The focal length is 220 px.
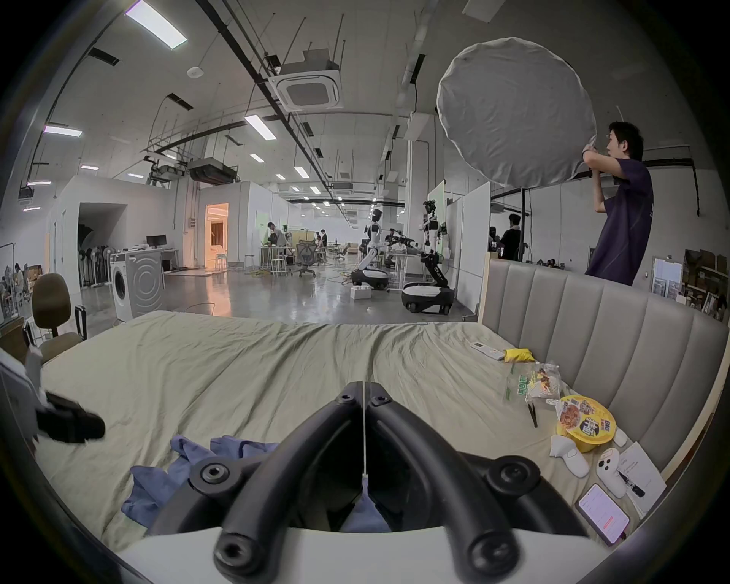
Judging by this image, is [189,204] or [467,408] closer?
[467,408]

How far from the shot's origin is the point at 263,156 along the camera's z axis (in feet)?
20.233

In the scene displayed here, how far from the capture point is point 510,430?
0.352 metres

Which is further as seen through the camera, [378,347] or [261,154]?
[261,154]

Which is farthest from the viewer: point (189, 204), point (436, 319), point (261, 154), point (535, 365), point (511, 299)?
point (261, 154)

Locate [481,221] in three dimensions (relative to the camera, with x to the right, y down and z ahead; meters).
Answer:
(1.520, -0.924, 2.464)

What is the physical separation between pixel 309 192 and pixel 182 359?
7.932m

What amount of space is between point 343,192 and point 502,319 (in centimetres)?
758.4

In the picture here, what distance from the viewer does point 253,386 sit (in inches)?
19.38

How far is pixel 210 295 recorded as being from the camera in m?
3.356

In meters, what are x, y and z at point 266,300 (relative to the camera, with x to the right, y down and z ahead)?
(-1.605, 0.135, 3.276)

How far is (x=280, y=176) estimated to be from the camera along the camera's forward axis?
273.60 inches

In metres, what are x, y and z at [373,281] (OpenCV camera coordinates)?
(0.142, -0.199, 4.010)

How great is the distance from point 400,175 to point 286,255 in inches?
181.83

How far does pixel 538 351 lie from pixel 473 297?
222.0cm

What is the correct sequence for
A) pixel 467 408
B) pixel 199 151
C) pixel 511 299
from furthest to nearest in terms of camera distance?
pixel 199 151 > pixel 511 299 > pixel 467 408

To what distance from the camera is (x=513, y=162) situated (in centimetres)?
81.5

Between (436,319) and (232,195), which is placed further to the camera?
(232,195)

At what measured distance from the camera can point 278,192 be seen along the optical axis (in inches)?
280.01

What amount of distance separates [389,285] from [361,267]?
0.737 meters

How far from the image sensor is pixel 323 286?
14.499 feet

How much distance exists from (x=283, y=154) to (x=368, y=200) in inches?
138.66

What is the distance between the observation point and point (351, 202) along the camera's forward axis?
696.7 cm
